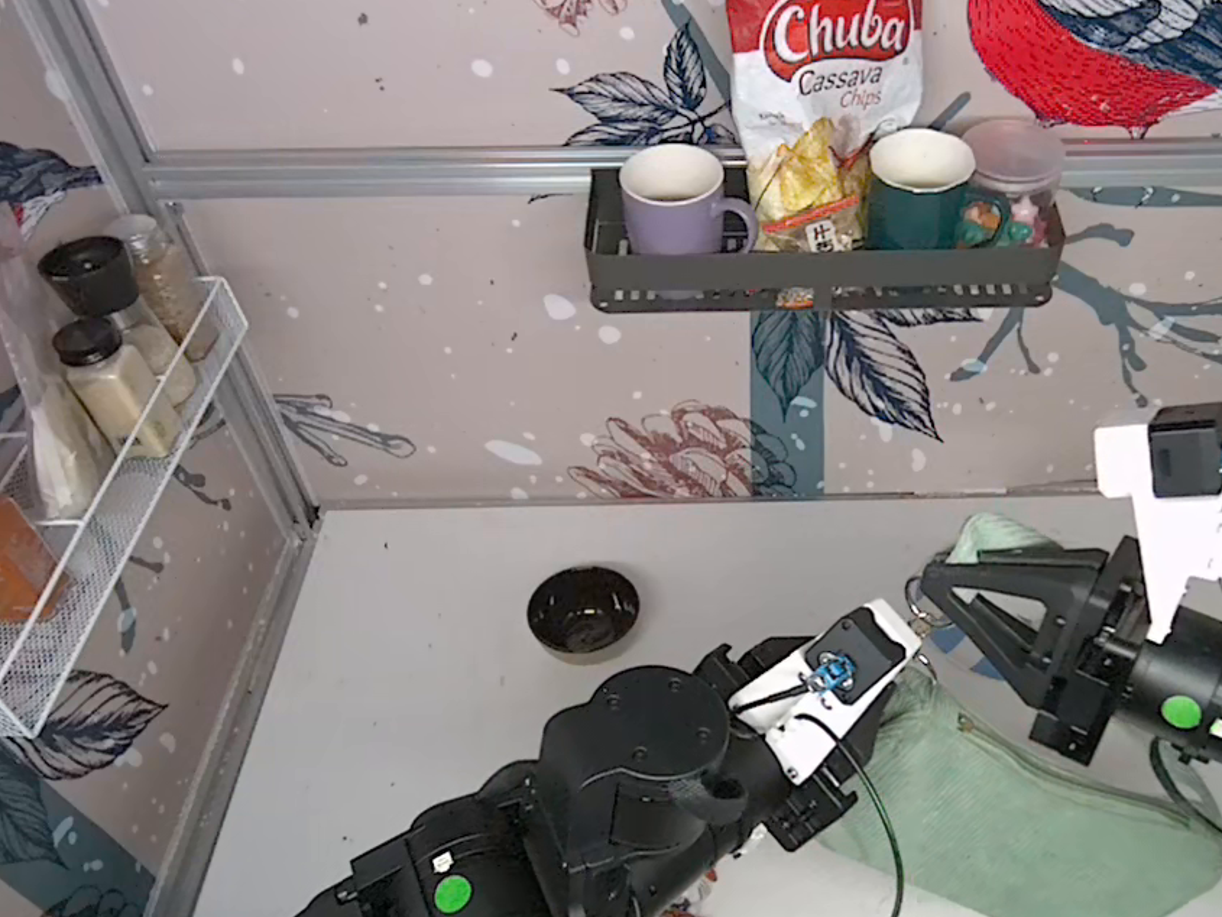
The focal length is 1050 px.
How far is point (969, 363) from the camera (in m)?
1.180
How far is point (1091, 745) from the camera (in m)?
0.438
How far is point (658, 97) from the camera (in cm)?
93.8
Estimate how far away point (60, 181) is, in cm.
87.3
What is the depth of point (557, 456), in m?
1.239
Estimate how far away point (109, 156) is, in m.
0.912
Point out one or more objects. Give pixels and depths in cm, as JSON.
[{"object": "black lid spice jar", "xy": [87, 275], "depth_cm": 78.1}, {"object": "white spice jar", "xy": [93, 355], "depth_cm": 75.7}, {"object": "Chuba cassava chips bag", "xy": [816, 78], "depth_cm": 80.8}, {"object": "glass candy jar", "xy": [1020, 156], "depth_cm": 85.9}, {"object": "brown spice jar", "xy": [171, 281], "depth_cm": 86.1}, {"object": "black bowl", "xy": [570, 605], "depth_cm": 107.6}]
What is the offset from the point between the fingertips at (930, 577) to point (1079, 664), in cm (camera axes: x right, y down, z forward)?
5.8, 3.8, -4.1
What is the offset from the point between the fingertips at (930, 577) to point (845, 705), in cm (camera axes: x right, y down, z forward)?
-4.4, 5.6, -4.1
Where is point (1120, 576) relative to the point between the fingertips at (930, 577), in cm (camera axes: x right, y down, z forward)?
7.5, 0.0, -4.2
